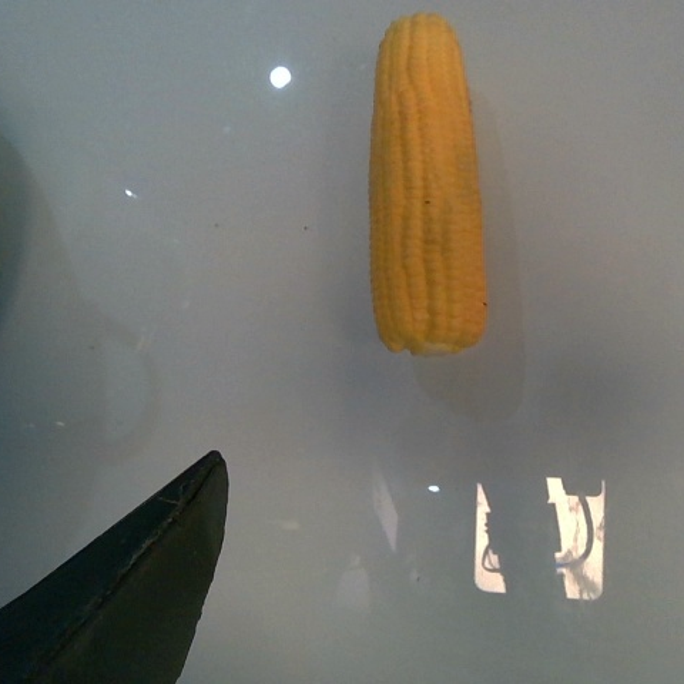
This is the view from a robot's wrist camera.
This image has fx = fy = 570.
Right now, the corn at column 429, row 185 is 15 cm from the gripper tips.
